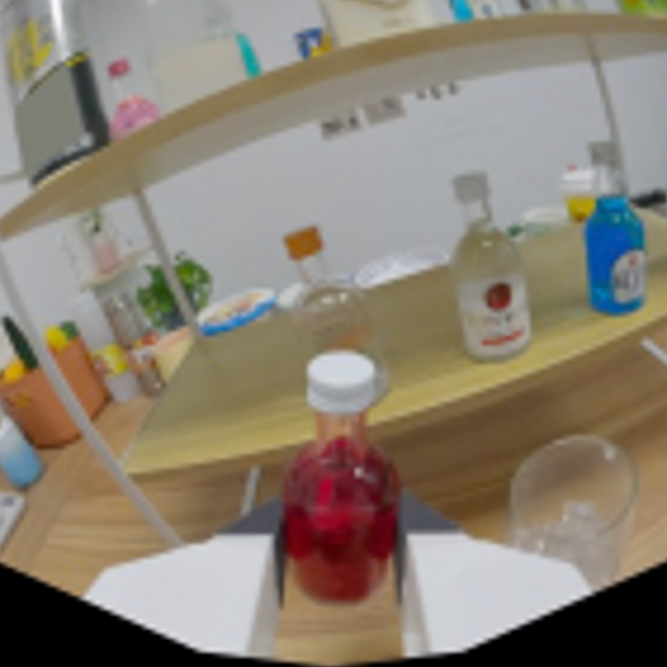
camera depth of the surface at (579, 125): 67.3 in
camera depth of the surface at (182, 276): 53.4 in
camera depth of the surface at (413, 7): 5.4 in
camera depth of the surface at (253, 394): 10.6 in
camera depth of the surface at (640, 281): 7.4 in
